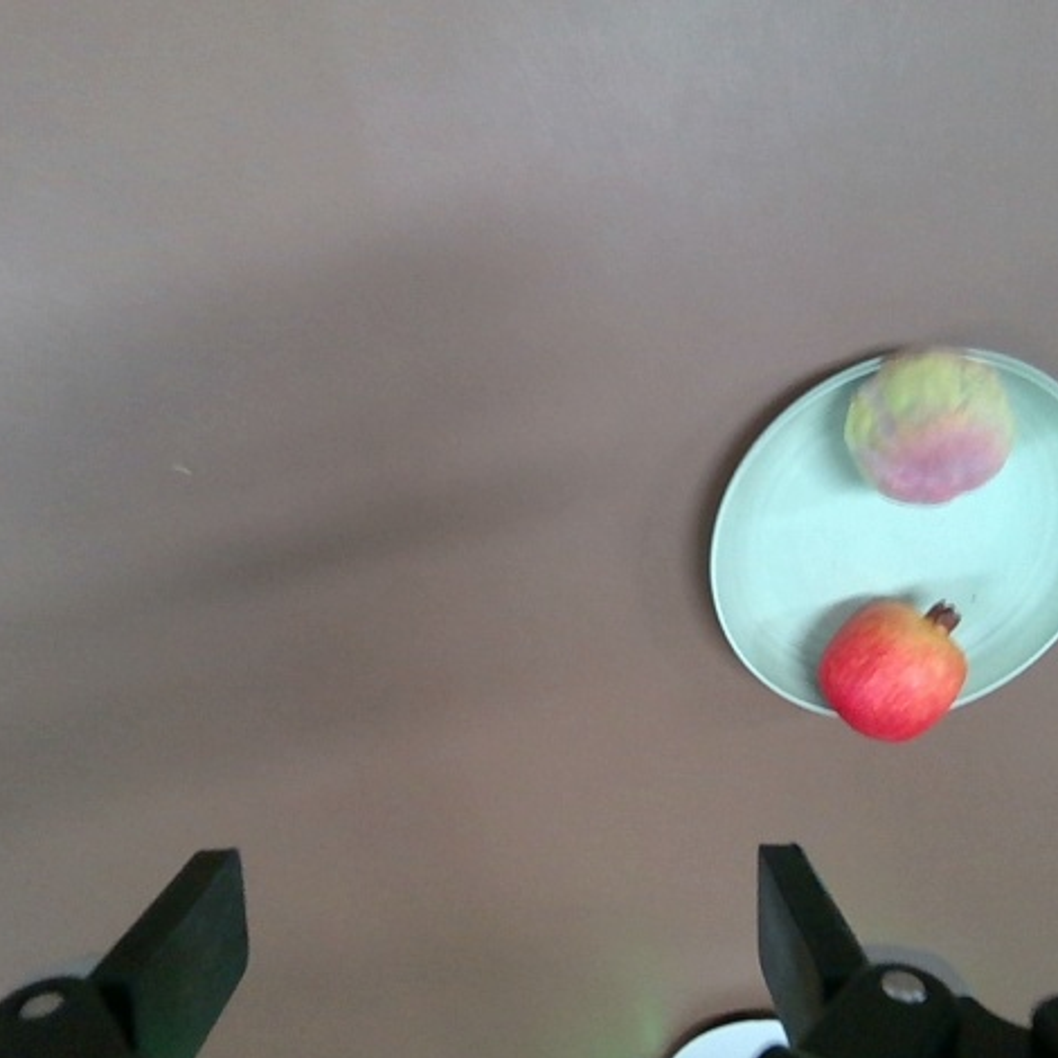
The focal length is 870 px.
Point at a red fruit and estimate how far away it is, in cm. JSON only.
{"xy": [892, 669], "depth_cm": 47.7}
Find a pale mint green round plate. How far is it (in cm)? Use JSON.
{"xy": [811, 541], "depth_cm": 49.9}
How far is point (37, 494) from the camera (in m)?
0.485
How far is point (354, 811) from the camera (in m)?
0.577
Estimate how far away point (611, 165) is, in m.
0.422
